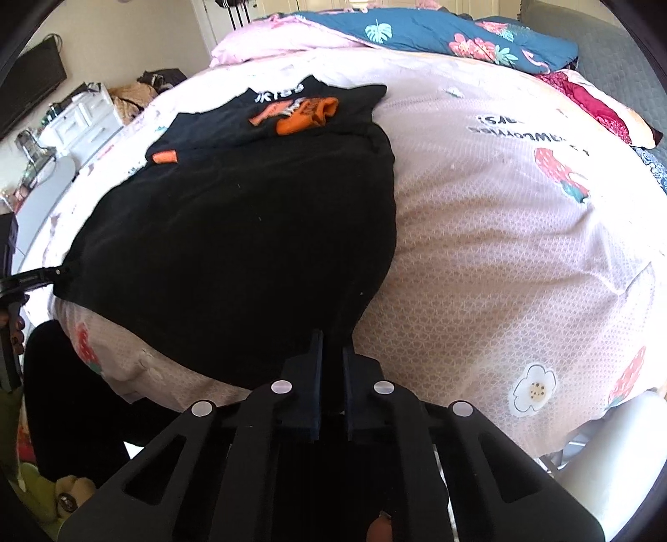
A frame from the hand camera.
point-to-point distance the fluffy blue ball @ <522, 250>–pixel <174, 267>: fluffy blue ball not visible
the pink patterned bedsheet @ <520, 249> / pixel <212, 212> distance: 23 centimeters
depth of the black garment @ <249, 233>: 17 centimeters
